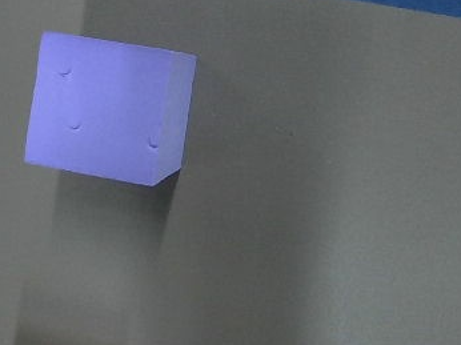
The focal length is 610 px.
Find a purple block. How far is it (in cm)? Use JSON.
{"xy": [111, 100], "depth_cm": 27.3}
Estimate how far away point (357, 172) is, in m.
0.31
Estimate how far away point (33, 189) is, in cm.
34.5
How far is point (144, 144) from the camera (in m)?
0.27
